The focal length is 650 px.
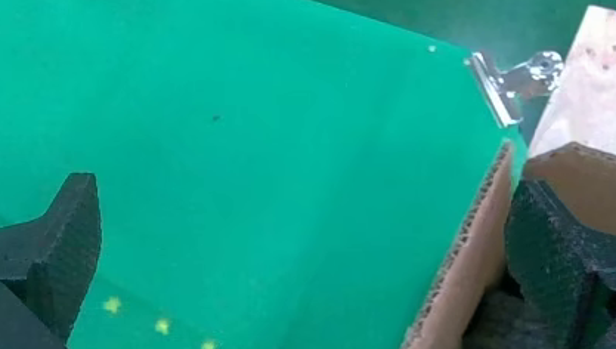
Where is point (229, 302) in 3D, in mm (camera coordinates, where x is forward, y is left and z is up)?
(574, 71, -114)

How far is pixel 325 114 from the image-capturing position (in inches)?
23.61

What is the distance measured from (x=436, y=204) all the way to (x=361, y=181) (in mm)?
68

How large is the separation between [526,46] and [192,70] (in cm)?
32.0

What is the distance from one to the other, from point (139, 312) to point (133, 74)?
0.818 ft

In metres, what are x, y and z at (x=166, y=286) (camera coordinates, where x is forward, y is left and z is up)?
(0.595, 0.133, -0.104)

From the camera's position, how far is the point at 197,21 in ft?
2.198

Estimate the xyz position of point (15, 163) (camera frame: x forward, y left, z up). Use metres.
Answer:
(0.684, 0.320, 0.012)

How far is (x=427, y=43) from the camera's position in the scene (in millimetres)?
593

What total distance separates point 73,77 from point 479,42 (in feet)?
1.404

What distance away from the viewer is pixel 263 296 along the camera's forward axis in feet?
1.855

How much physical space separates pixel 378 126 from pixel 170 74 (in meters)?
0.228

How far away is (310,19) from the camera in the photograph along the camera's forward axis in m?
0.633

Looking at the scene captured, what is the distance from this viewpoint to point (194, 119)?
0.637 meters

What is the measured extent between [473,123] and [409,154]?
0.059 metres

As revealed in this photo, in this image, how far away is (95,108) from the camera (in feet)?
2.213

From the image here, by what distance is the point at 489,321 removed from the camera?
433 mm

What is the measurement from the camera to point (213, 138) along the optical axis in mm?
625

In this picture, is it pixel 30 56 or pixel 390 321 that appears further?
pixel 30 56
